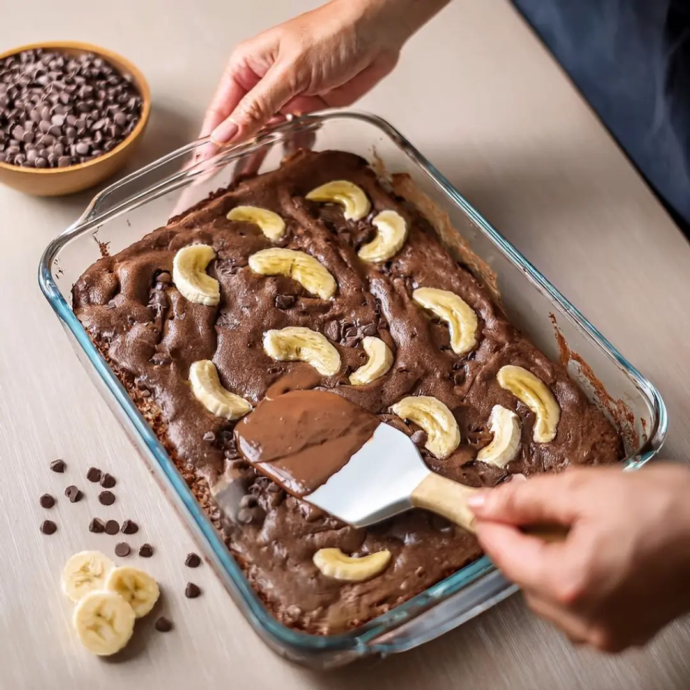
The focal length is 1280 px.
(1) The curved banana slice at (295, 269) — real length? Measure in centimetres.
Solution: 6.0
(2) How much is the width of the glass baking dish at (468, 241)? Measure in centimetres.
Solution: 28.6
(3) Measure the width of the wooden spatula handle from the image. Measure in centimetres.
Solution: 2.3
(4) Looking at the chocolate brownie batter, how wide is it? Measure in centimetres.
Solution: 22.7
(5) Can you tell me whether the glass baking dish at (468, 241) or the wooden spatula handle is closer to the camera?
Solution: wooden spatula handle
